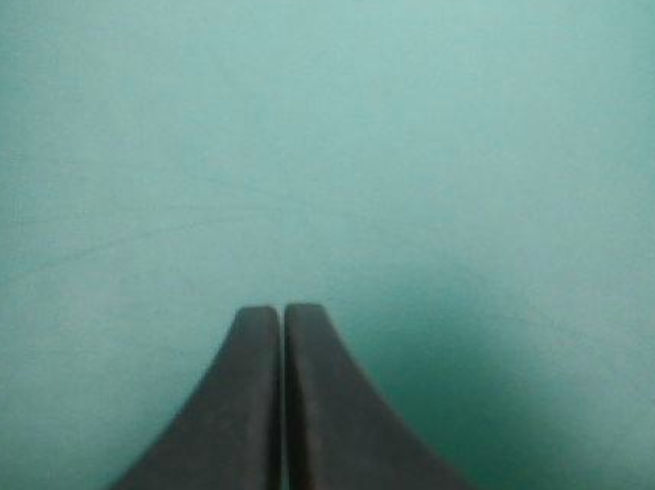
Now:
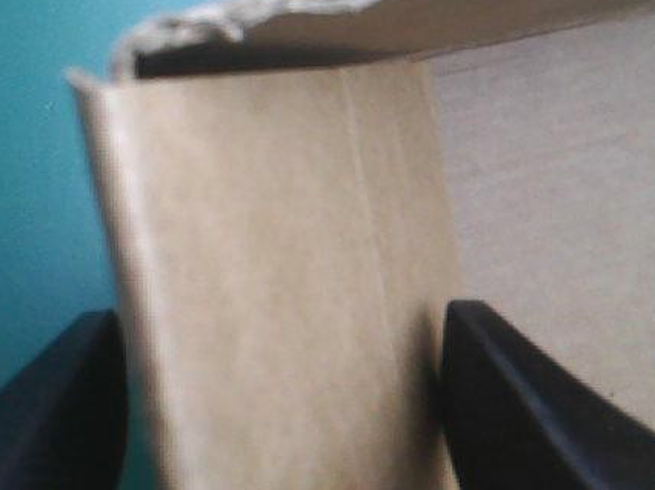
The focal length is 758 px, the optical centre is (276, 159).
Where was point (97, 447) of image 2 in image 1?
on the gripper
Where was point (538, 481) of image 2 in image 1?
on the gripper
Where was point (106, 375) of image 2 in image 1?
on the gripper
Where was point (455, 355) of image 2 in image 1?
on the gripper
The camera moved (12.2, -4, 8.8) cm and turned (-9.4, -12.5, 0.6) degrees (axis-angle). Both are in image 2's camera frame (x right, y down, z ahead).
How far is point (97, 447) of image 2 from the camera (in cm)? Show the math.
In image 1: it moves with the camera, so can't triangulate
Depth ~ 10.3 cm
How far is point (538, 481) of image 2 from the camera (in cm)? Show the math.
In image 1: it moves with the camera, so can't triangulate
Depth ~ 8.1 cm
